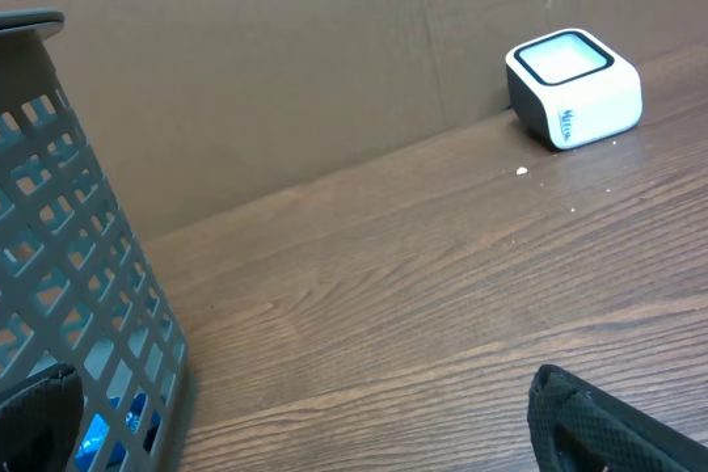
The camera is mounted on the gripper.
Measured only along the gripper's pointing direction, how far away from the fingertips is the basket seen at column 20, row 290 in centimetres? Round it. Answer: Close to 8 cm.
Must the jaws be moved left so they line up with the basket seen at column 20, row 290? Answer: Yes.
